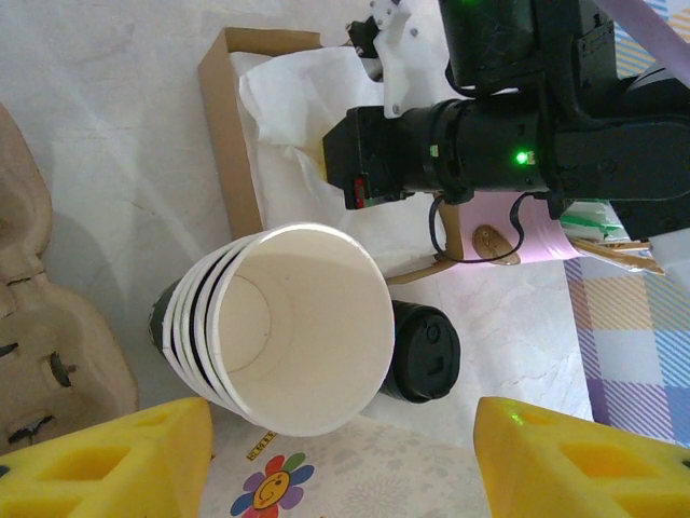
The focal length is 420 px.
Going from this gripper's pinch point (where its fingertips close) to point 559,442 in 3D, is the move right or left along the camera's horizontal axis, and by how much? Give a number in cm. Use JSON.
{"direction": "right", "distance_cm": 3.5}

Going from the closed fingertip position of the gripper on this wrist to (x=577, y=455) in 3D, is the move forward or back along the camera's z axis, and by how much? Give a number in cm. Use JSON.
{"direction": "back", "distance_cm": 2.3}

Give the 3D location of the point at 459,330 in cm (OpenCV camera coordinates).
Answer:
(14.2, 8.3, 49.8)

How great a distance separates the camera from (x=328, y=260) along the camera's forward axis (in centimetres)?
20.7

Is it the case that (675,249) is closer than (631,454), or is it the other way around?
(631,454)

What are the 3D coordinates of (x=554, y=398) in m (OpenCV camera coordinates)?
(0.310, 0.198, 0.603)

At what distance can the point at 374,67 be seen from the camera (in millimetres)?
291

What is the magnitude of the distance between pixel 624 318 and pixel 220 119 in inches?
26.99

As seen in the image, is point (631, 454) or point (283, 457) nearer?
point (631, 454)

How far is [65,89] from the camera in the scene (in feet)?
0.945

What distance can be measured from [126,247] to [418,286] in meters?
0.294

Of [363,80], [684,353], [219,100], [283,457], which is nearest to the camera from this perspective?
[283,457]

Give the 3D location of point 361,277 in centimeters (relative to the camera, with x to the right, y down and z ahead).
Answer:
(1.1, 0.8, 20.3)

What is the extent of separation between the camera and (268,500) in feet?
0.585

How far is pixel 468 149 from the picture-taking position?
0.239 meters

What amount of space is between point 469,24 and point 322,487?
21.7cm

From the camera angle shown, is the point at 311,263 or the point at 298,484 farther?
the point at 311,263

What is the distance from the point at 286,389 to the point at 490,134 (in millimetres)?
173

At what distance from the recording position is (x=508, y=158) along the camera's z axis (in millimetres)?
222

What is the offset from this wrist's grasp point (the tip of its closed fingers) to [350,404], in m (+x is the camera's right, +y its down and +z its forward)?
(0.005, 0.028, 0.094)

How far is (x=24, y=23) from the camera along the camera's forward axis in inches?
10.97

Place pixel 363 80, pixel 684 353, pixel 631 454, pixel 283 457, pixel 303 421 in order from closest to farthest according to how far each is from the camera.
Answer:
1. pixel 631 454
2. pixel 303 421
3. pixel 283 457
4. pixel 363 80
5. pixel 684 353

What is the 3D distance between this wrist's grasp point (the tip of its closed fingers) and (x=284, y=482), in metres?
0.113

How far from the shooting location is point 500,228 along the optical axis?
1.281ft

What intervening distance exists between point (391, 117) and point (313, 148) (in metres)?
0.093

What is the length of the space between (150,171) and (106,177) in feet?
0.101

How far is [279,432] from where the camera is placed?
16.1cm
